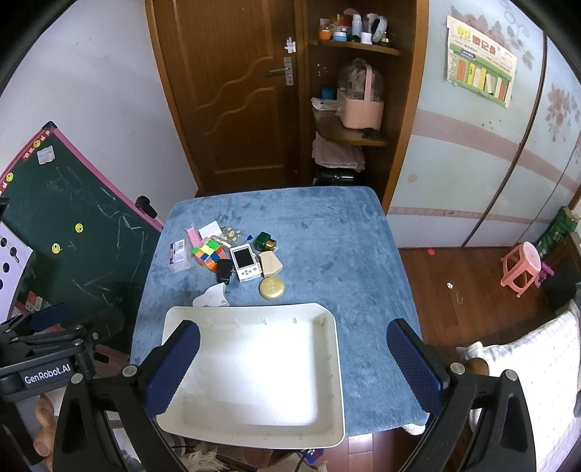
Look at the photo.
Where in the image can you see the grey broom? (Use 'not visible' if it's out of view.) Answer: not visible
Where in the image do you see a blue-covered table, and how far from the camera (in centimetres)? (Use 'not visible' if it's out of view.) Answer: (327, 236), 55.2 centimeters
Give a pixel on a white handheld game console, and its distance along the optical axis in centimetres. (Use 'not visible' if it's out of view.) Answer: (245, 262), 49.5 centimeters
Point to the white tray, then give the depth in centimetres. (Use 'not visible' if it's out of view.) Answer: (327, 363), 37.9 centimeters
